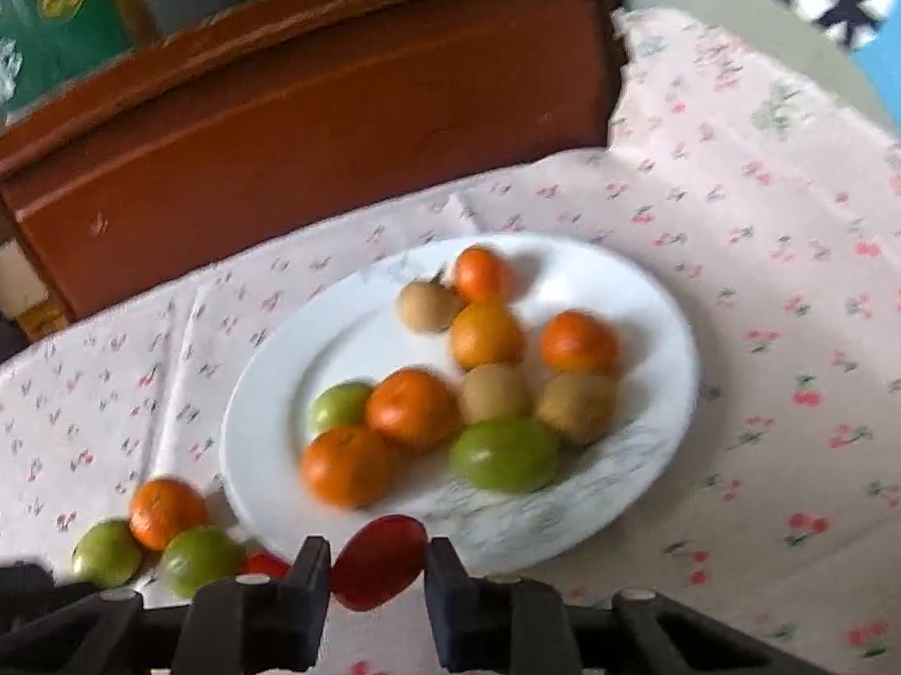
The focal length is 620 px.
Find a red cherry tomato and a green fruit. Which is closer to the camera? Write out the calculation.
Red cherry tomato: at (380, 562), depth ≈ 14.0 cm
Green fruit: at (500, 453), depth ≈ 20.1 cm
Depths: 14.0 < 20.1
Closer to the camera: red cherry tomato
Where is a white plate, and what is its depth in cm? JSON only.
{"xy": [347, 333], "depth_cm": 31.0}
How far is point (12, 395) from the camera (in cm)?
40.8
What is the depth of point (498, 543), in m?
0.193
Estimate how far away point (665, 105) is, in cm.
30.9
